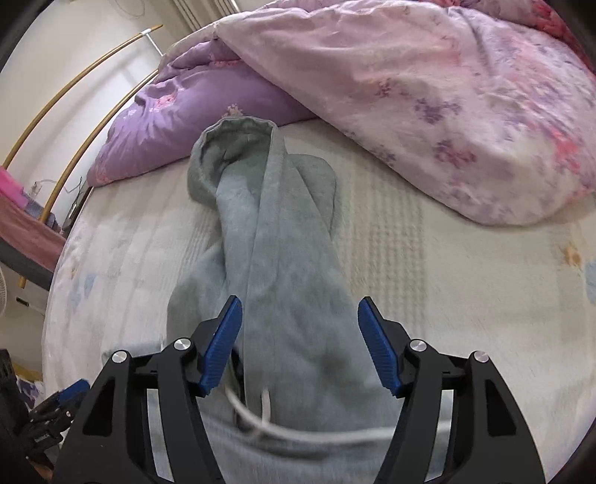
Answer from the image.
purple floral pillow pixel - (x=186, y=108)
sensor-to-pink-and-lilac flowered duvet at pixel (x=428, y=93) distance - 15.9 centimeters.
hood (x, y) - (x=235, y=149)
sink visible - No.
